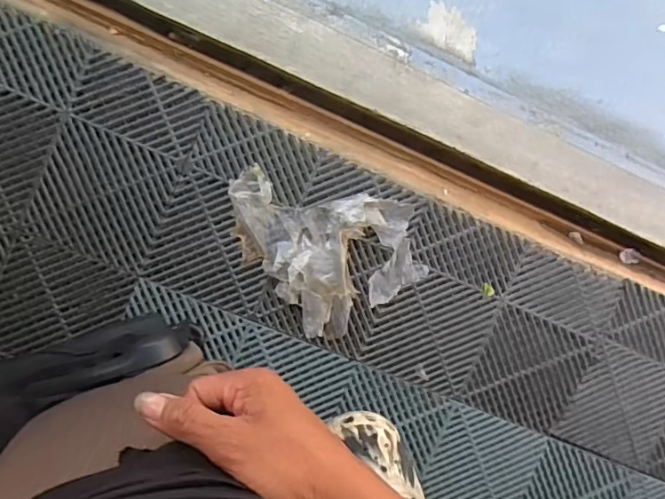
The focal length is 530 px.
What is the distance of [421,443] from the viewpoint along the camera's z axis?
0.939m

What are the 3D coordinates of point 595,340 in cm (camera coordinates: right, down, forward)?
(47.2, 16.4, 94.6)

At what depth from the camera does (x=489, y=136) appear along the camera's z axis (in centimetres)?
91.0

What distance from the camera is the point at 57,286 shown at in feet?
2.769

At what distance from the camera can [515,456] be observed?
0.969 m

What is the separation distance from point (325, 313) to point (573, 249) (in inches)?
18.37

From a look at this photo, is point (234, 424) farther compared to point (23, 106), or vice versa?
point (23, 106)

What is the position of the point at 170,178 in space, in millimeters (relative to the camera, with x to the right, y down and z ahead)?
(-260, -114, 847)

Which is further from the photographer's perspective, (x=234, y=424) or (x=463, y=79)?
(x=463, y=79)

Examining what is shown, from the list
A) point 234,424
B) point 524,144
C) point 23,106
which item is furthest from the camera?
point 524,144

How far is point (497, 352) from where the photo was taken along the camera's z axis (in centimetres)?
94.3

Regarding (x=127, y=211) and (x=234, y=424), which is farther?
(x=127, y=211)

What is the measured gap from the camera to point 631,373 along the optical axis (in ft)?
3.161

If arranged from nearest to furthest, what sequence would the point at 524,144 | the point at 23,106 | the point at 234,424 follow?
1. the point at 234,424
2. the point at 23,106
3. the point at 524,144

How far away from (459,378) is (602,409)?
10.98 inches

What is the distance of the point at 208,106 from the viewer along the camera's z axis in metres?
0.851

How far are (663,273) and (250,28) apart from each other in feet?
2.870

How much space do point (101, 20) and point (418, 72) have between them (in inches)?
20.68

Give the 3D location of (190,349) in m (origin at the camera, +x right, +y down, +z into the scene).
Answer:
(-0.175, 0.123, 0.650)

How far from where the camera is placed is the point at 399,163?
36.71 inches

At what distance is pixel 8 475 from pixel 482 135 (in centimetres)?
80.8

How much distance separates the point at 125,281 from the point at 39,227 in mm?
155

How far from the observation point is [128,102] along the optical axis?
2.760 feet
